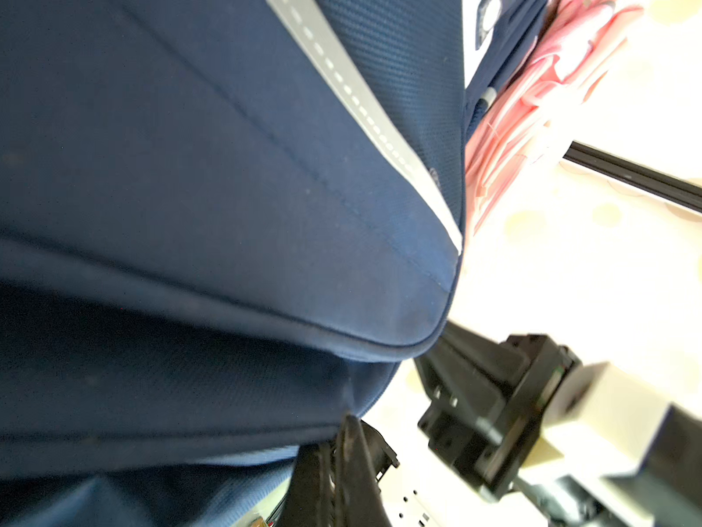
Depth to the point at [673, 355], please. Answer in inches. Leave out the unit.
24.8
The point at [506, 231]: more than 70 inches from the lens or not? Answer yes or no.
no
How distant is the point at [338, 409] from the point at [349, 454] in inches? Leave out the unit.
0.5
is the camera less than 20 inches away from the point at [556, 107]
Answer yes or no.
yes
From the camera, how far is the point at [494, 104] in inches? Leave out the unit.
14.4
